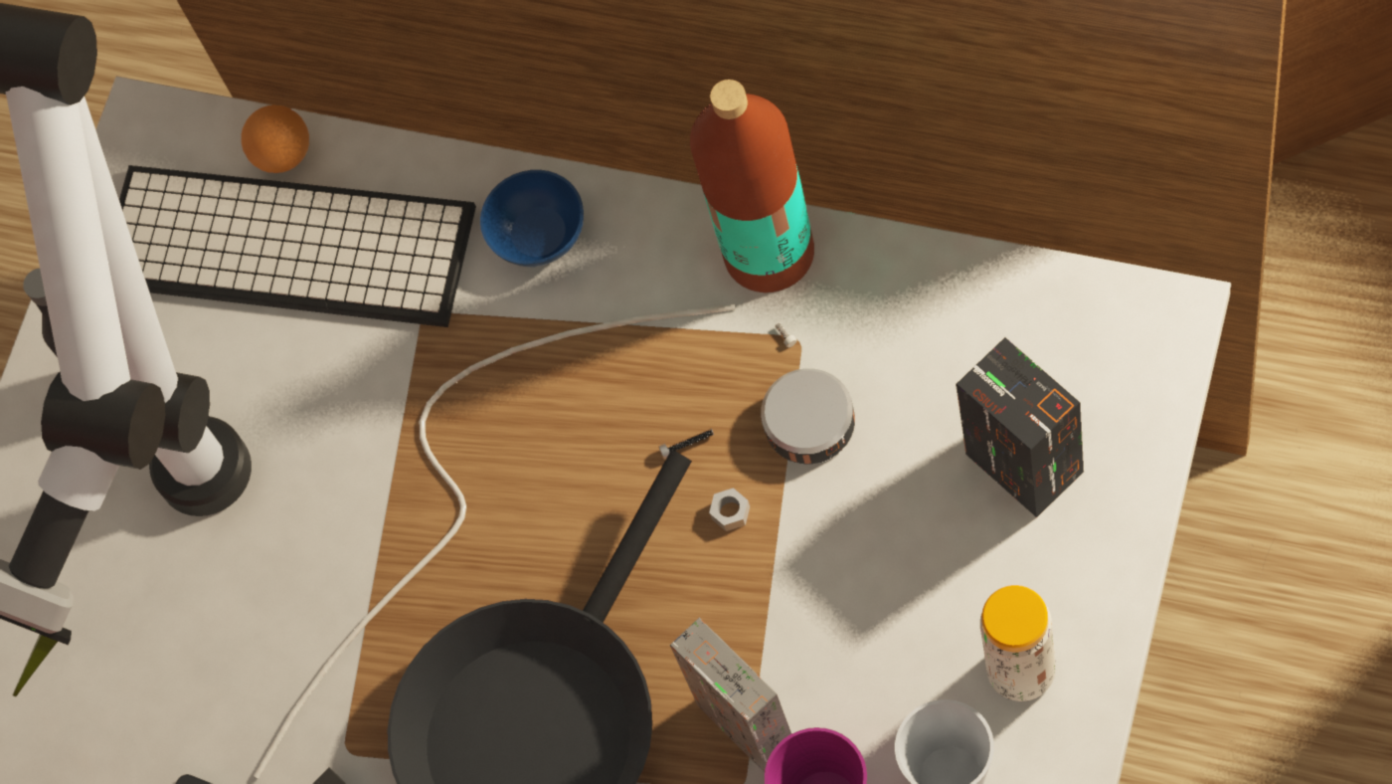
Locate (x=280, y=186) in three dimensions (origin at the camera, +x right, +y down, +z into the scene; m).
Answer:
(-0.408, -0.202, 2.970)

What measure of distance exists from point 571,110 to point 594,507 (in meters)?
0.554

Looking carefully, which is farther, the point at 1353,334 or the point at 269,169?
the point at 1353,334

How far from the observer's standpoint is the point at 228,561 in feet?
9.305

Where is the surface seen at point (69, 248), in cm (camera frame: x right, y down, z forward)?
(-49.3, -11.3, 237.7)

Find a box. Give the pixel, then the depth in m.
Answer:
(1021, 427), 2.601 m

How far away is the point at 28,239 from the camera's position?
153.55 inches

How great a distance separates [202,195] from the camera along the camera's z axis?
9.771 ft

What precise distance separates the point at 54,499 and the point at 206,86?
1.606 meters

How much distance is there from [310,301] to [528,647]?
0.418 m

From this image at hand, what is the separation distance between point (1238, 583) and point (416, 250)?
1.129 m

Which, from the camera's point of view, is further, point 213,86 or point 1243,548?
point 213,86

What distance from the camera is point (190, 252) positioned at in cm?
295.2

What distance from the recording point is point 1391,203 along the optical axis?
3.660m

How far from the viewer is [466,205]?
2.933 meters

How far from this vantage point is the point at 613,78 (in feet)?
10.121

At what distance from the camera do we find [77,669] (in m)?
2.815

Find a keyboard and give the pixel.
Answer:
[297,245]

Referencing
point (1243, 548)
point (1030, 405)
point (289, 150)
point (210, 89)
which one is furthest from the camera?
point (210, 89)
